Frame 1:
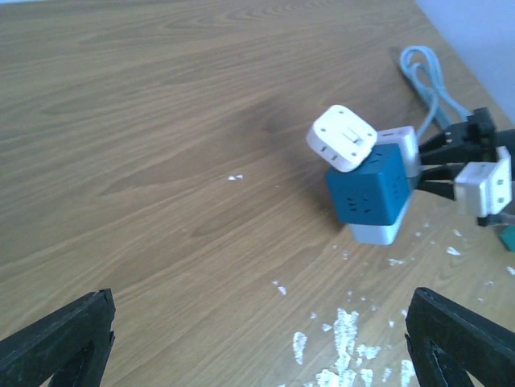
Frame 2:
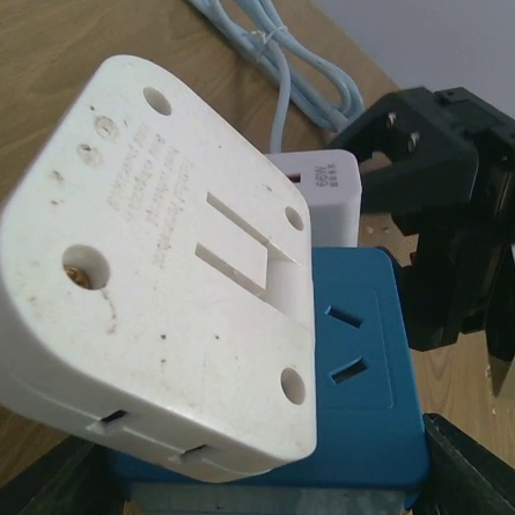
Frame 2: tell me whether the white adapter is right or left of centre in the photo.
left
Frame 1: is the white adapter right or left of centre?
right
